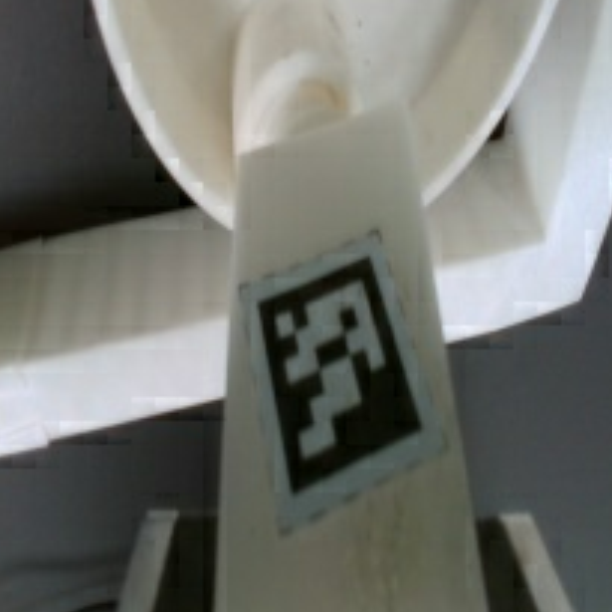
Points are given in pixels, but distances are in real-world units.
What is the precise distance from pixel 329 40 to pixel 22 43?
0.272 feet

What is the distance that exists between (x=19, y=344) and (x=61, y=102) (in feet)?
0.132

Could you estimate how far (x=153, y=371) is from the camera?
13.8cm

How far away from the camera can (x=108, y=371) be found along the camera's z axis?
0.446 ft

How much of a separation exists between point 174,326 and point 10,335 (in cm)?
4.7

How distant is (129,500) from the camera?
21.7 cm

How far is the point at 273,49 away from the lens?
102 mm

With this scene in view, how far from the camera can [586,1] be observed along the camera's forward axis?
11.2 centimetres

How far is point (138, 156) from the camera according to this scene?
0.472ft

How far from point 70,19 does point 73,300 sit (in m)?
0.045

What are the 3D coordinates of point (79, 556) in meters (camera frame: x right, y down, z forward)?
(-0.111, 0.069, 0.231)

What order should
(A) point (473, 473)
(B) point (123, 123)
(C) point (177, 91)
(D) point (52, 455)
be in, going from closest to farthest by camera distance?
(C) point (177, 91) < (B) point (123, 123) < (D) point (52, 455) < (A) point (473, 473)

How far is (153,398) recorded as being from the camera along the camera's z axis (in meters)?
0.143

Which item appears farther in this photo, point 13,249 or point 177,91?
point 13,249

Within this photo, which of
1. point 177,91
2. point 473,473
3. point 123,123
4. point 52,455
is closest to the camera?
point 177,91

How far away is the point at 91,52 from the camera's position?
0.422 ft

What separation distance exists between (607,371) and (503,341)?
0.208 feet

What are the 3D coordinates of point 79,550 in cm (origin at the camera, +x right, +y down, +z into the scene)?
(-11.0, 6.6, 22.9)

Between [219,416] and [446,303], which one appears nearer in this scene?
[446,303]

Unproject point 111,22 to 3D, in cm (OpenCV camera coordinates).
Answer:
(-3.9, -3.2, 9.4)

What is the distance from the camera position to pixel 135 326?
0.440ft

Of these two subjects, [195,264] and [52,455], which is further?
[52,455]

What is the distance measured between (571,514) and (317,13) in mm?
257
